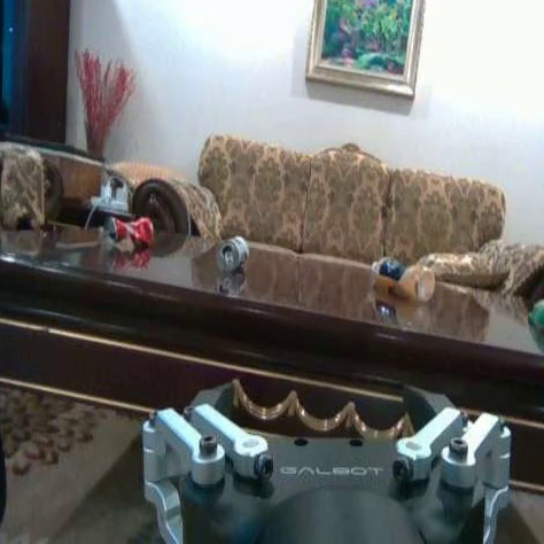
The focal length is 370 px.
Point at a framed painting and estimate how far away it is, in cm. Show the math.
Pixel: (366, 33)
Edge pixels: (311, 34), (419, 45)
Span in pixels = √((419 − 311)² + (45 − 34)²) = 109 px
Actual span ≈ 74.1 cm
Distance = focal length × actual span ÷ span in pixels = 370 × 74.1 ÷ 109 = 251.5 cm
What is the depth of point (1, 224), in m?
1.27
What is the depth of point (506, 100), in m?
2.56
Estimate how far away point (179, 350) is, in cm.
69.1
